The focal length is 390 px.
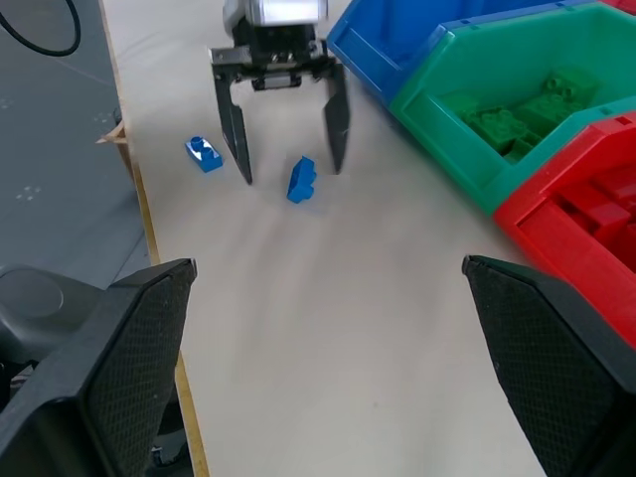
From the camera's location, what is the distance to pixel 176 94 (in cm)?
35.6

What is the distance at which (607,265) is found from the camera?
18.3cm

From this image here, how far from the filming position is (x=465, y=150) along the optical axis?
9.66 inches

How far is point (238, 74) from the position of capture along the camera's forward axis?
0.262 m

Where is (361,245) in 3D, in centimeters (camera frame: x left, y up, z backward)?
(-3.0, -0.6, -24.6)

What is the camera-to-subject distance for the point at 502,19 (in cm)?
27.6

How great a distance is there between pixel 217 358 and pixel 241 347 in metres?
0.013

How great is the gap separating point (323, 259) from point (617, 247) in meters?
0.157

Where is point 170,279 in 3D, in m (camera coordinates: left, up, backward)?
(0.031, -0.009, -0.085)

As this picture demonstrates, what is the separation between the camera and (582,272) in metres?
0.191

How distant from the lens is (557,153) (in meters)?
0.205

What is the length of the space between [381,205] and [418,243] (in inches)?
1.55

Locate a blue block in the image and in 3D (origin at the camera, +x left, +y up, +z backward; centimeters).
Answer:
(300, 179), at (0.8, 3.8, -26.4)

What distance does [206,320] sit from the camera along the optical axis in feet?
0.698

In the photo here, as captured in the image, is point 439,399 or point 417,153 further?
point 417,153

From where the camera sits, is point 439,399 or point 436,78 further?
point 436,78

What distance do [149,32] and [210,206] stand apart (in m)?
0.290

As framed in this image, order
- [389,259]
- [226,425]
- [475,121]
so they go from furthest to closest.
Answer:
[475,121], [389,259], [226,425]
